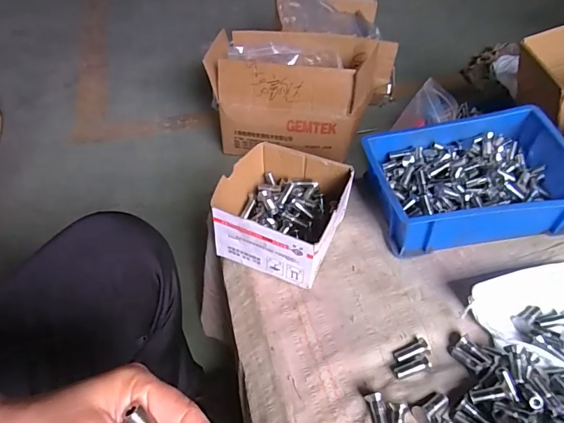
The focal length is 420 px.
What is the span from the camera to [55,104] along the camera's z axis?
141.3 cm

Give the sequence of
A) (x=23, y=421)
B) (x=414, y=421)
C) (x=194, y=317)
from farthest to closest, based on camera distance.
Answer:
(x=194, y=317), (x=414, y=421), (x=23, y=421)

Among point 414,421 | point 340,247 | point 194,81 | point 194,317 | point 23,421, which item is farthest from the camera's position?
point 194,81

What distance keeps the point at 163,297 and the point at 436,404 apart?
0.283 meters

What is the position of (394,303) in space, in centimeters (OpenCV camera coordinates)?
(13.0, 10.7, 48.4)

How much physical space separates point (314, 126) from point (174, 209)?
424 mm

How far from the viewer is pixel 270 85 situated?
104.7 centimetres

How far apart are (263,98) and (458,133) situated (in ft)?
1.937

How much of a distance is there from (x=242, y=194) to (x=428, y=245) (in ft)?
0.812

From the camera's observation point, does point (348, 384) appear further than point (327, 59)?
No

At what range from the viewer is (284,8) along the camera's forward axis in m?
1.399

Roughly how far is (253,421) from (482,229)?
13.84 inches

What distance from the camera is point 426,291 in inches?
19.55

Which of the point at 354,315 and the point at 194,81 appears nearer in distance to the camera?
the point at 354,315

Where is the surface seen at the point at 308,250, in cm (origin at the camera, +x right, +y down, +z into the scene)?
(2.8, 4.2, 44.3)

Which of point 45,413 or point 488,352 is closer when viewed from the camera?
point 45,413

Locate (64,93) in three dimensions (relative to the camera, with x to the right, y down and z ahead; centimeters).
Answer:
(-74.9, -40.5, 144.1)

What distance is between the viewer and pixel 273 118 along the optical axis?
3.605 feet

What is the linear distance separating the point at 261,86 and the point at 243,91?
49mm

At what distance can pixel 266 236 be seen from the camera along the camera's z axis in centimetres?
45.7

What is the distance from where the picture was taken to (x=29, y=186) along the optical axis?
3.646ft

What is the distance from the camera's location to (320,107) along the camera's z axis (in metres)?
1.064

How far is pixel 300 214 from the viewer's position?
0.539 meters
